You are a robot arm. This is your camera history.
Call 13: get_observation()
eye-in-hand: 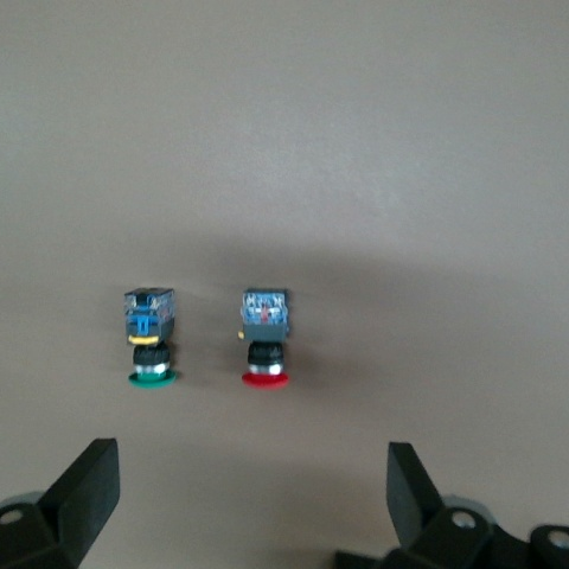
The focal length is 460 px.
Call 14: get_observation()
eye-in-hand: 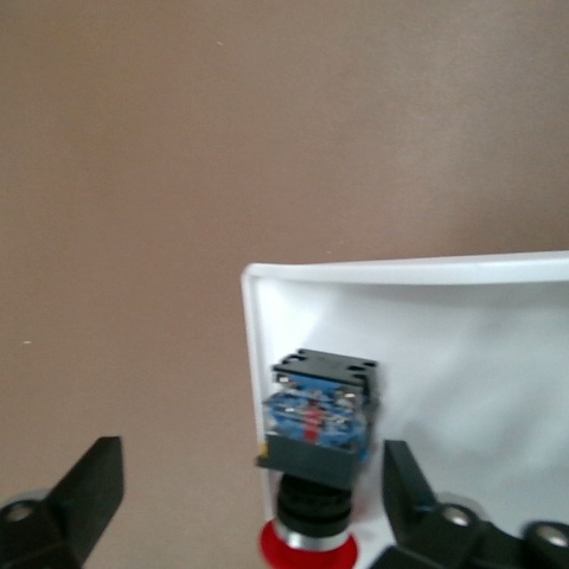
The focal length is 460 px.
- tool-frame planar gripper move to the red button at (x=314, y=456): 0.8 in to the right and 0.1 in down
